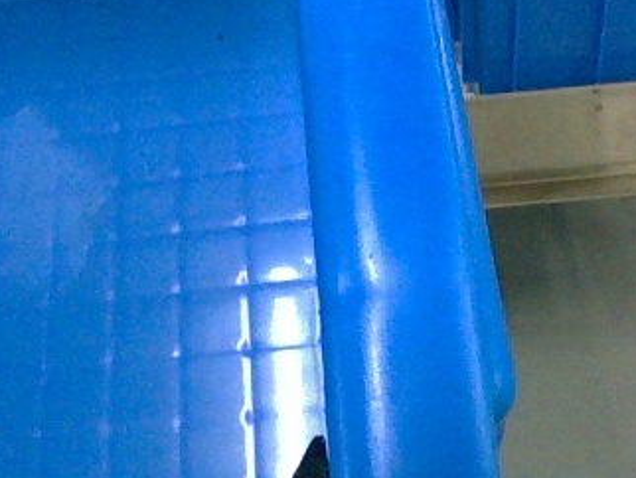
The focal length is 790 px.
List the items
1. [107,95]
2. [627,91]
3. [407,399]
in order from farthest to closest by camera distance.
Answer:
[627,91], [107,95], [407,399]

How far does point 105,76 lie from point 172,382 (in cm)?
11.5

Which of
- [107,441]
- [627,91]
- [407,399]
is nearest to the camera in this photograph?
[407,399]

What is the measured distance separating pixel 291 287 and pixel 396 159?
0.540 ft

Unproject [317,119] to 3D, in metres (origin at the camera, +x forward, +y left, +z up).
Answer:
(0.090, 0.000, 0.013)

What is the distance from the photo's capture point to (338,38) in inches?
3.71

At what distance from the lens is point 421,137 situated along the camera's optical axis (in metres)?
0.088

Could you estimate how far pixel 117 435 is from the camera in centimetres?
23.3

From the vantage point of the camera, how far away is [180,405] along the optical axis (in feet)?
0.773

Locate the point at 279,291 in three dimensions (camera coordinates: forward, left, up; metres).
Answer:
(0.249, 0.012, -0.017)

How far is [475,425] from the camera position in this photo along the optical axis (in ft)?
0.245

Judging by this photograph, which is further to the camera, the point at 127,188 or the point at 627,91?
the point at 627,91

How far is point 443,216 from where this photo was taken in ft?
0.274

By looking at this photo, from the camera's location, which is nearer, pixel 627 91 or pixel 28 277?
pixel 28 277

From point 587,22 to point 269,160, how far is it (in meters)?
0.465

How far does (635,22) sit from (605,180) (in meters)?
0.135

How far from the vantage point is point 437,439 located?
0.074m

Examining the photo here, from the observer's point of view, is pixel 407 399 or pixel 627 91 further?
pixel 627 91

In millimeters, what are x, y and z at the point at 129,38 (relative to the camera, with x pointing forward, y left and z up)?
(287, 68, 72)

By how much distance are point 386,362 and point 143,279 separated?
0.619 feet

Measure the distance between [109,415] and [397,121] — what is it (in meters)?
0.177

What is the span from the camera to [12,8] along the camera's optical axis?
0.303 meters

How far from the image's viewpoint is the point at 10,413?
9.42 inches
